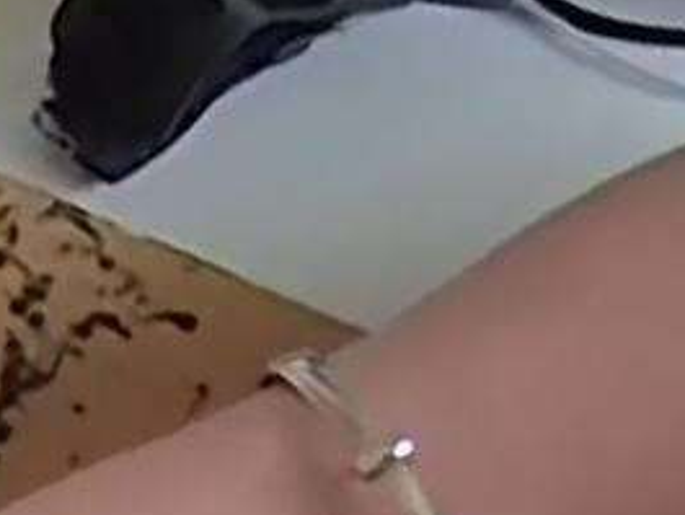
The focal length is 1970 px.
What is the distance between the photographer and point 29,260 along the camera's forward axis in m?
0.34

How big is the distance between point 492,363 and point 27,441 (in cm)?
8.6

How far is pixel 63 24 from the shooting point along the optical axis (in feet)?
1.22

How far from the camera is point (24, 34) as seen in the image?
373mm

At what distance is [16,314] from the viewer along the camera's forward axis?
0.34 meters

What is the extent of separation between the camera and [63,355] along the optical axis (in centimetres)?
33.2

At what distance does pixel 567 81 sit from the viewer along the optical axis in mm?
396

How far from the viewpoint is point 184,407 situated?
330 millimetres

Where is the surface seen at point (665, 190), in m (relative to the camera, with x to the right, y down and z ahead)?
(0.048, -0.010, 0.300)

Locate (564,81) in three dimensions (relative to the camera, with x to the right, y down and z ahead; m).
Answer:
(0.044, -0.035, 0.396)

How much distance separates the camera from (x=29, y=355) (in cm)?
33.1

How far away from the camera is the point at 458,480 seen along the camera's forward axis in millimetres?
268

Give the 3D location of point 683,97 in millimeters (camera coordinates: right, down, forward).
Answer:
(66, -31, 393)
